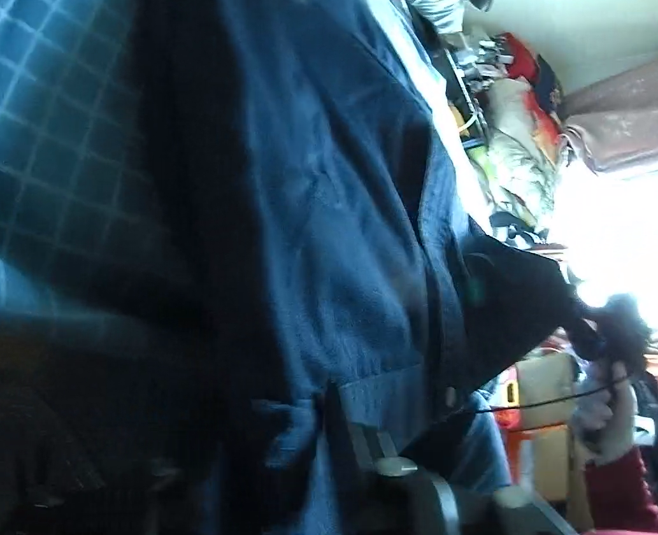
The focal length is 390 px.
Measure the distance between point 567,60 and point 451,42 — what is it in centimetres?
122.4

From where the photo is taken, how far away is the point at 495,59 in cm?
191.9

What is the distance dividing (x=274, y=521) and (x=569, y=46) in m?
3.062

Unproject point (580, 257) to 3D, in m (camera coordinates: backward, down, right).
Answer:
(-2.118, -0.094, 1.590)

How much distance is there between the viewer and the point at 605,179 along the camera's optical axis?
192.8 centimetres

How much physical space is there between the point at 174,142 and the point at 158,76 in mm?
28

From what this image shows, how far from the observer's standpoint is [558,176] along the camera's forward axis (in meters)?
1.938

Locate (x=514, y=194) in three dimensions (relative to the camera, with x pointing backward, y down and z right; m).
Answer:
(-1.942, -0.404, 1.005)

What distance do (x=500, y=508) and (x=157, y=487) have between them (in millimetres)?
67

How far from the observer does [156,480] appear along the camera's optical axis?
0.209 feet

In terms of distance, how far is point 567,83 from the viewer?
2.356m

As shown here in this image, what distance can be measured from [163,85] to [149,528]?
0.435ft

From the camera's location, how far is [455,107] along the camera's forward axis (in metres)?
1.866

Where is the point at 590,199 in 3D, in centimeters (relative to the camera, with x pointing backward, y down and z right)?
(-203.2, -44.8, 162.7)

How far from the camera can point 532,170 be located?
1909mm

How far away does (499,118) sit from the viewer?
1954 millimetres

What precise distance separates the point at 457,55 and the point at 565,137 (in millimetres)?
820

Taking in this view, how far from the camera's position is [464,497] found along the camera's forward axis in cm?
6.6
